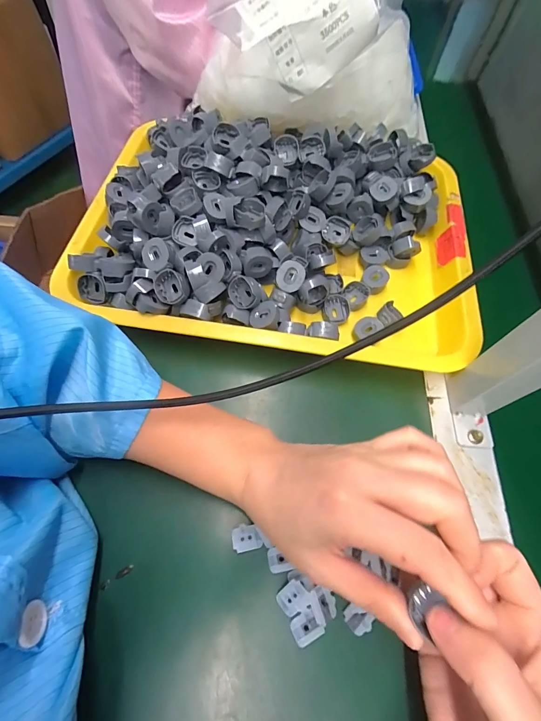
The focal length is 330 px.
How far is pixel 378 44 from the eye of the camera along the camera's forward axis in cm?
33.7

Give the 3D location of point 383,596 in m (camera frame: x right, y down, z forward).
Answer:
(0.055, 0.114, 0.161)

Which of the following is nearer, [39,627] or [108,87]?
[39,627]

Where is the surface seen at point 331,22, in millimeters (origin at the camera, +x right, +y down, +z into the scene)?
(53, -297, 292)

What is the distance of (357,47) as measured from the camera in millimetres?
308

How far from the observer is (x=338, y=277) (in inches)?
13.29

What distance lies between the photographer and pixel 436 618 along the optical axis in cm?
14.9

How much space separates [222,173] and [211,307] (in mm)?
132

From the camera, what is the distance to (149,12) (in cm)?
39.7

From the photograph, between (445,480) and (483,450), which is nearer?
(445,480)

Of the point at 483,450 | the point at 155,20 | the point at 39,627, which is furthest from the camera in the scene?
the point at 155,20

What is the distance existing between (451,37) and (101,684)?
2.386 m

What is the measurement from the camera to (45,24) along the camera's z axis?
3.787ft

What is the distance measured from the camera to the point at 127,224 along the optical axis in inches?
12.10

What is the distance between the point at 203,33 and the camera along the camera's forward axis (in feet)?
1.344

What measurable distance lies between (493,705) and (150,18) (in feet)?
2.156

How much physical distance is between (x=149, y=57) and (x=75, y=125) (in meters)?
0.240

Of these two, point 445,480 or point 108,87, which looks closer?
point 445,480

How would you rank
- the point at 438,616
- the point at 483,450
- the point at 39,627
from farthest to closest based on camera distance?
the point at 483,450 → the point at 39,627 → the point at 438,616

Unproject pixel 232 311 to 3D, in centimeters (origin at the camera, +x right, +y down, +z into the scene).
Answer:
(-3.4, -4.4, 29.8)

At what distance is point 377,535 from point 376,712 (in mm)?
148

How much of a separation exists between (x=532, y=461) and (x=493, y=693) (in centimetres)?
28.1

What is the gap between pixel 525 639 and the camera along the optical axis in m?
0.156
